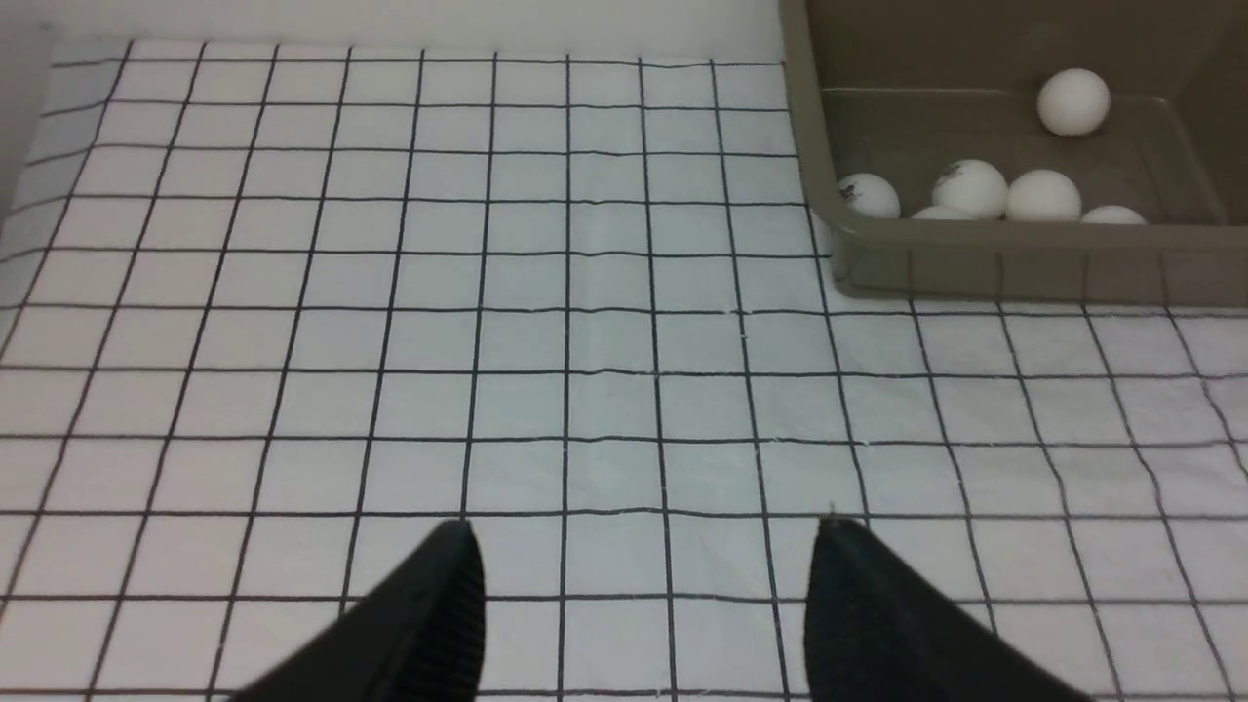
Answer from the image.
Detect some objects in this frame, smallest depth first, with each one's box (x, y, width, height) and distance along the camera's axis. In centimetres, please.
1. white ball: [1081, 205, 67, 19]; 47.8 cm
2. white ball: [1005, 170, 76, 51]; 48.4 cm
3. white ball: [932, 159, 76, 60]; 49.3 cm
4. white ball: [838, 173, 62, 45]; 50.2 cm
5. white ball: [1037, 68, 75, 68]; 53.1 cm
6. brown box: [780, 0, 468, 306]; 57.5 cm

